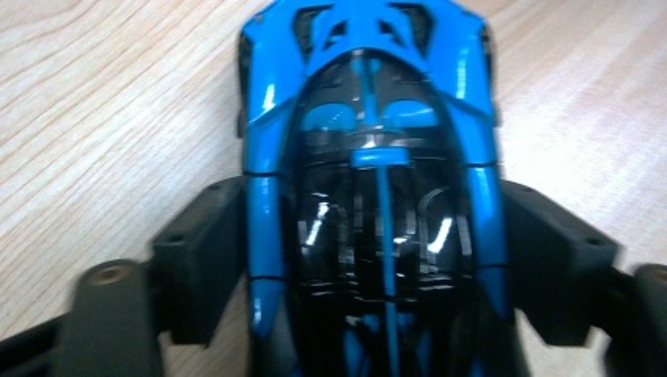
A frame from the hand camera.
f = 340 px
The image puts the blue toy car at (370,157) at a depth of 0.07 metres.
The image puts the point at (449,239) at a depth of 0.07 metres.
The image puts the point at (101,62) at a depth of 0.11 metres.
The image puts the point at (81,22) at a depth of 0.12 metres.
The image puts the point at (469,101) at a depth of 0.08 metres.
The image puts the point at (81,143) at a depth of 0.11 metres.
